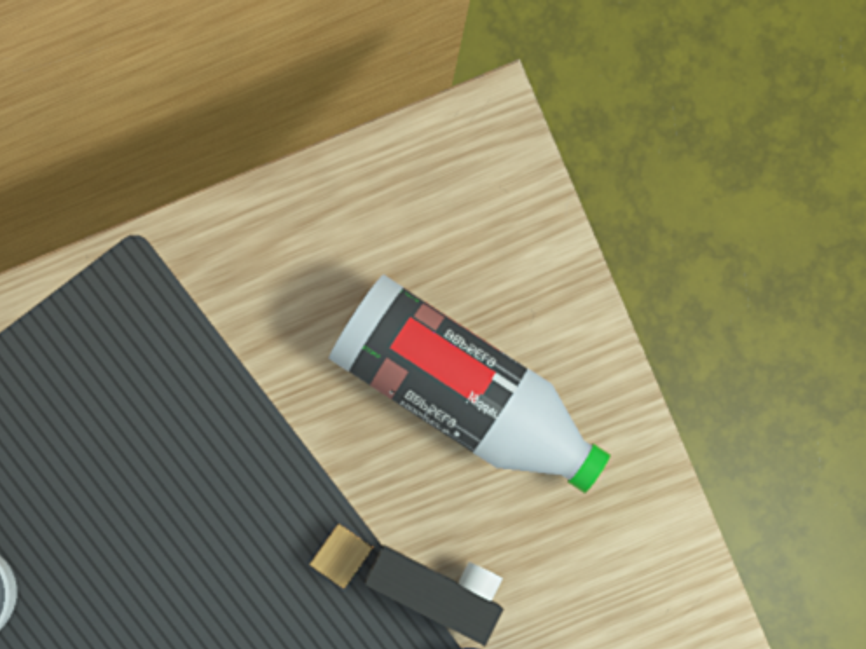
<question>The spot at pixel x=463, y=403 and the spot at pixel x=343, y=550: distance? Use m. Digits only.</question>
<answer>0.125</answer>
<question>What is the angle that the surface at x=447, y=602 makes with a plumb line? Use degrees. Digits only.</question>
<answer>90</answer>
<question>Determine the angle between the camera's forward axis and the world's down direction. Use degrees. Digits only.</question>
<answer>6</answer>
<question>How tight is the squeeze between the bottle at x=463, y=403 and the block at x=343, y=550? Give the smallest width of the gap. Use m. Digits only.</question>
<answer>0.085</answer>
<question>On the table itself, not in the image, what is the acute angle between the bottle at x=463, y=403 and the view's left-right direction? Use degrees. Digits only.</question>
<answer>33</answer>
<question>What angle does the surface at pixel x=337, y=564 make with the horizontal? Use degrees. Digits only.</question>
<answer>0</answer>
